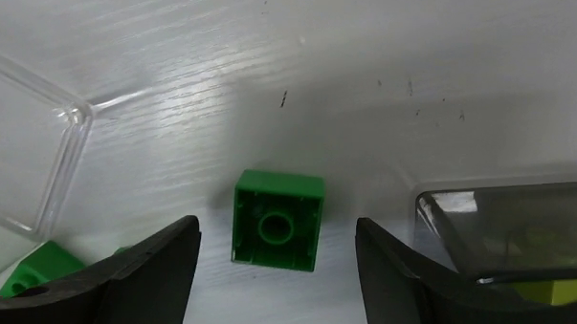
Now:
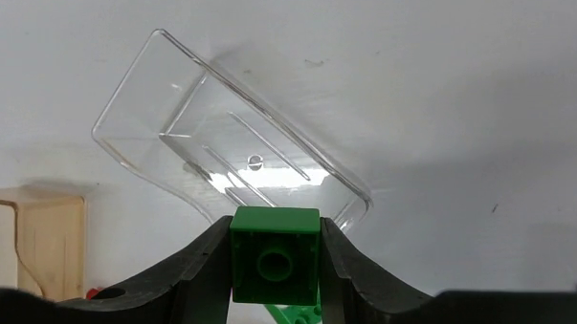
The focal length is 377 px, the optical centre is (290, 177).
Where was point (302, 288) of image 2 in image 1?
moved
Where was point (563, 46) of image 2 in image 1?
out of view
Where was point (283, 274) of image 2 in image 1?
moved
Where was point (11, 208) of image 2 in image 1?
out of view
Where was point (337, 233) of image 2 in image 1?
on the gripper
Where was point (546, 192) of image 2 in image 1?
[356, 58]
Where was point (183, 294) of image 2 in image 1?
on the gripper
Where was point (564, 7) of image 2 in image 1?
out of view
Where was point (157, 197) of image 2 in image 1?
out of view
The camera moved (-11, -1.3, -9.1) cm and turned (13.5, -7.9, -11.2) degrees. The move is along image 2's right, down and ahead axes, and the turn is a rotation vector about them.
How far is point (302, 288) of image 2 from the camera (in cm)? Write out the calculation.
In image 1: it moved, so can't triangulate
Depth: about 13.5 cm
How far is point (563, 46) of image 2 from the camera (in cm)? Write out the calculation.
In image 1: out of view, so can't triangulate
Depth: about 22.1 cm
